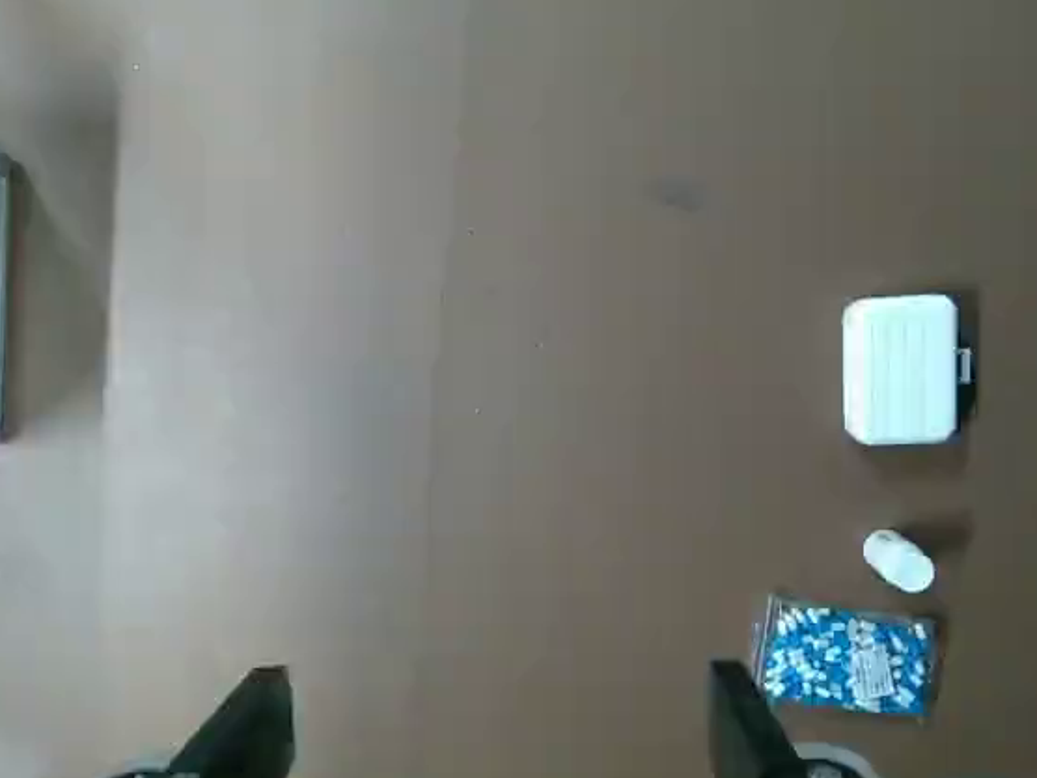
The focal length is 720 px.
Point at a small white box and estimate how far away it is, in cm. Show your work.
Location: (905, 366)
Edge pixels: (906, 297), (906, 443)
Apparent span = 443 - 297 = 146 px
Physical span ≈ 10.5 cm
Distance from the camera = focal length * physical span / apparent span = 720 * 10.5 / 146 = 51.8 cm
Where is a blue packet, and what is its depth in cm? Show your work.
Location: (838, 657)
Edge pixels: (757, 646), (936, 673)
Apparent span = sqrt((936 - 757)^2 + (673 - 646)^2) = 181 px
Physical span ≈ 14.3 cm
Distance from the camera = focal length * physical span / apparent span = 720 * 14.3 / 181 = 56.9 cm
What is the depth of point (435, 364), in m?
0.580
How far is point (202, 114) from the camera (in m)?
0.571
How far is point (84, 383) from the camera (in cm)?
60.6
